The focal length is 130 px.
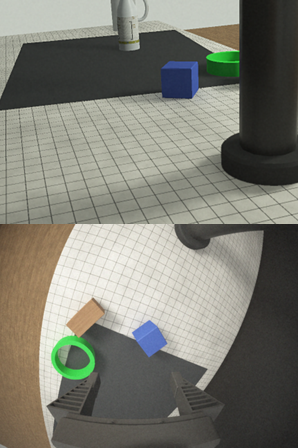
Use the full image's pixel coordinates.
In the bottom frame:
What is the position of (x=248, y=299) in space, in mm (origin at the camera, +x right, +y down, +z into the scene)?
(354, -126, 364)

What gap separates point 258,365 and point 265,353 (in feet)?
0.18

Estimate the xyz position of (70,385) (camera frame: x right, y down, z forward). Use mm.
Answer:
(-191, 124, 268)

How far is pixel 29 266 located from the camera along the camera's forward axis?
57.9 cm

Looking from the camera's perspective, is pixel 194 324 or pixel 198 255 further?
pixel 194 324

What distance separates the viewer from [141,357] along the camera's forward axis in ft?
0.99

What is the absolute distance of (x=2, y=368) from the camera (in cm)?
71.6

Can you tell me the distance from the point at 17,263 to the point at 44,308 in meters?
0.46

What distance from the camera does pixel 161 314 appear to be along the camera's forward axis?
10.89 inches

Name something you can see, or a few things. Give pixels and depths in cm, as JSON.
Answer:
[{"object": "cube", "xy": [149, 337], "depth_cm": 23.6}, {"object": "block", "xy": [85, 317], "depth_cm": 19.5}]

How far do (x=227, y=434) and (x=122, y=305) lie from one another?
2.186 feet

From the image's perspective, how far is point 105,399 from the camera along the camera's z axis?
0.32 meters

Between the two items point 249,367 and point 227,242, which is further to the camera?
point 249,367

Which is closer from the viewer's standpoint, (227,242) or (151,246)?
(151,246)

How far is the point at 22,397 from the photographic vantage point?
0.91 meters

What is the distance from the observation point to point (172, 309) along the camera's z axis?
0.920 ft

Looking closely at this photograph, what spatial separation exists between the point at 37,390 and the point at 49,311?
1.41 m

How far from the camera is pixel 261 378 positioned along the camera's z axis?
0.38 metres
